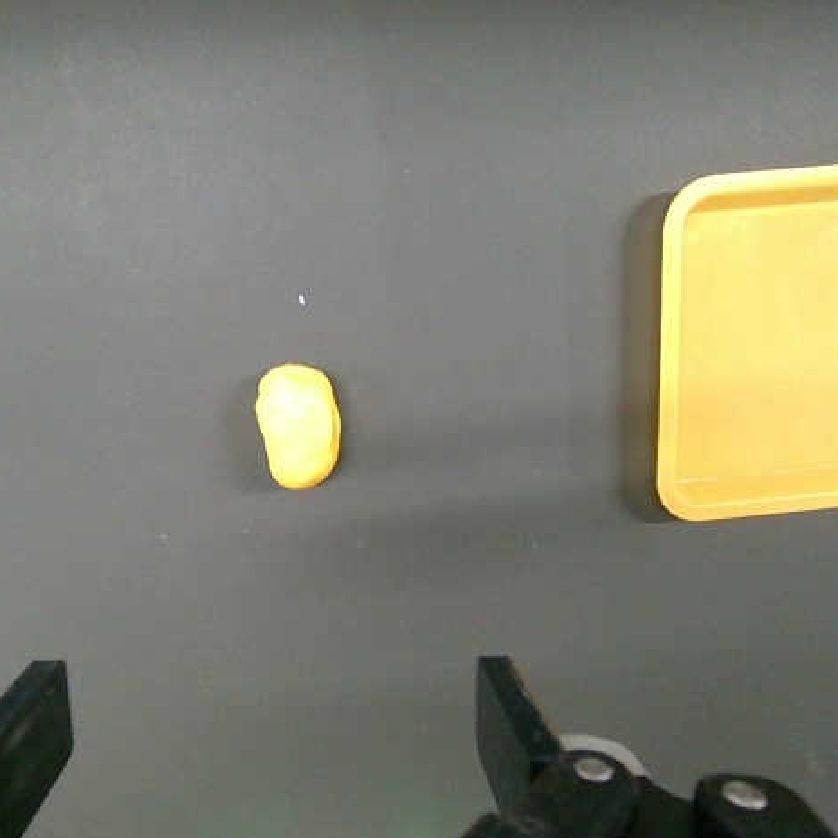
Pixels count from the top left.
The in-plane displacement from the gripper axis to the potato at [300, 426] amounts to 0.4 cm left and 4.2 cm up.
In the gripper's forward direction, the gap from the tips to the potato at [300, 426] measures 34.3 cm.
